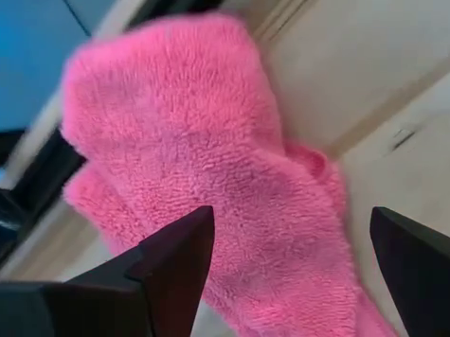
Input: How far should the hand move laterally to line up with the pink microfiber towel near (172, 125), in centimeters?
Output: left 5.0
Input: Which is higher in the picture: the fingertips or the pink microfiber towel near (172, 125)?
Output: the pink microfiber towel near (172, 125)
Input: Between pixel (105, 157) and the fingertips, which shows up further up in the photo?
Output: pixel (105, 157)
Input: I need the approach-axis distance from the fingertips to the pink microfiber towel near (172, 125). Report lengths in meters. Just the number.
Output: 0.029
